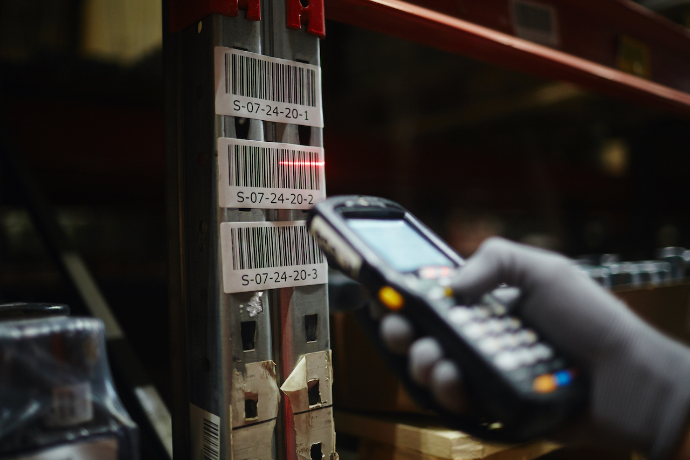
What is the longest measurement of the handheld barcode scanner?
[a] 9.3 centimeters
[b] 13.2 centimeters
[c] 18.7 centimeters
c
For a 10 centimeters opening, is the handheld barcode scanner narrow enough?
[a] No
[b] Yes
b
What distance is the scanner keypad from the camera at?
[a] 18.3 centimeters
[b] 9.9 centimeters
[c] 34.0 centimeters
c
